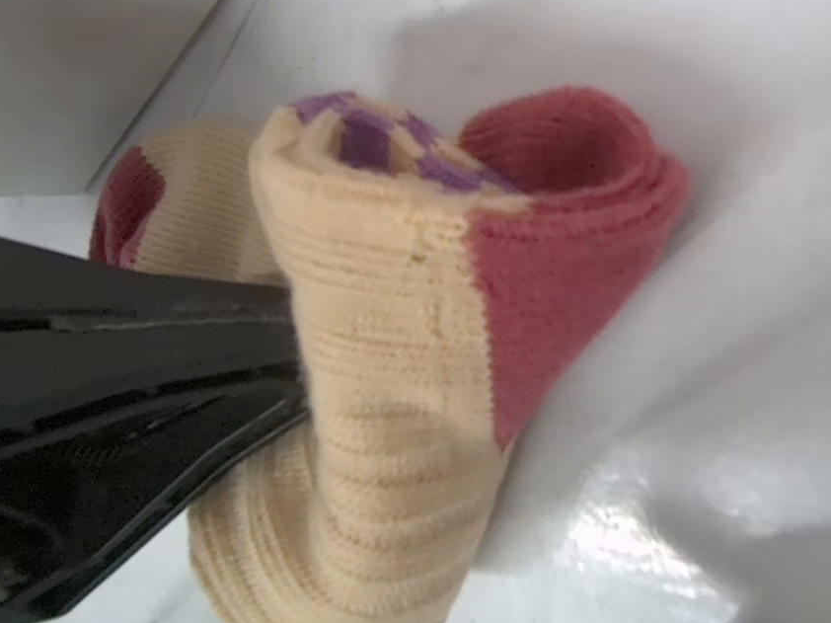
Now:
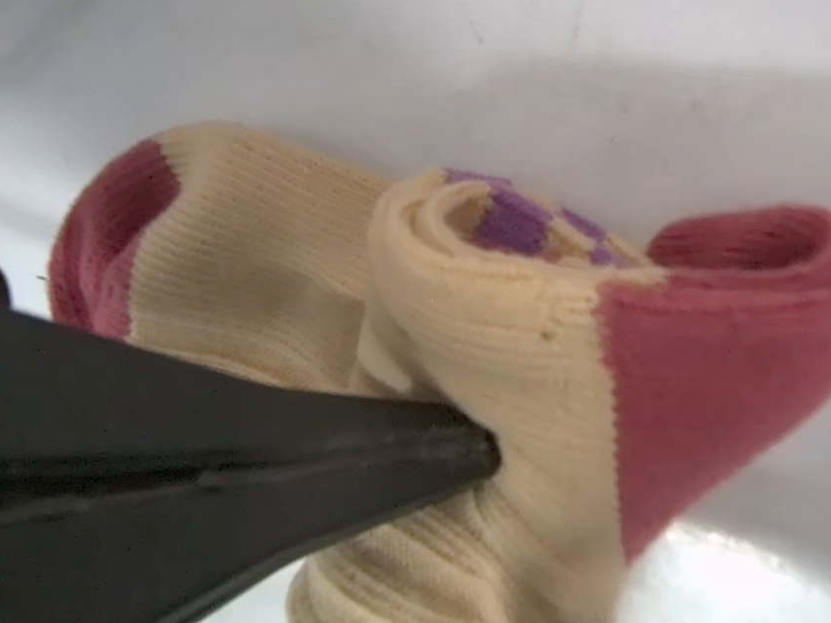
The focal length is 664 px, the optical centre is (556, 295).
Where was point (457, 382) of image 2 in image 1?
moved
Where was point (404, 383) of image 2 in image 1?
moved
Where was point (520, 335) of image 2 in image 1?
moved
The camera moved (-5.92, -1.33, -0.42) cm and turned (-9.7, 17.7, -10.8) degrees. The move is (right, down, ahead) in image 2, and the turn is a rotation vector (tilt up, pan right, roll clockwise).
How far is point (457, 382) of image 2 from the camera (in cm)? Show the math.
Same point in image 1: it moved, so can't triangulate
Depth by eye ≈ 9.2 cm
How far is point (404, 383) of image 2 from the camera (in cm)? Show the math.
Same point in image 1: it moved, so can't triangulate
Depth by eye ≈ 10.4 cm
